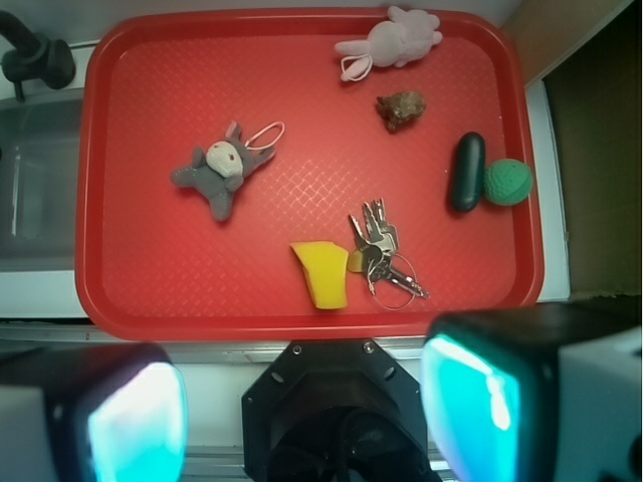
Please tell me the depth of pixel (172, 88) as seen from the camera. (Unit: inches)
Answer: That's 11.9 in.
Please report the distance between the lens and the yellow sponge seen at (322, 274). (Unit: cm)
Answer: Looks like 27.3 cm.
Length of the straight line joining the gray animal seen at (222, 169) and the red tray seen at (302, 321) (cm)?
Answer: Roughly 14.0 cm.
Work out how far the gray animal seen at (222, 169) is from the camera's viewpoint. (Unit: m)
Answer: I'd estimate 0.258 m.
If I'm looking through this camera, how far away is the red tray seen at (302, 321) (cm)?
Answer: 27.8 cm.
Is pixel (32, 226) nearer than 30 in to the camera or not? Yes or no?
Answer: Yes
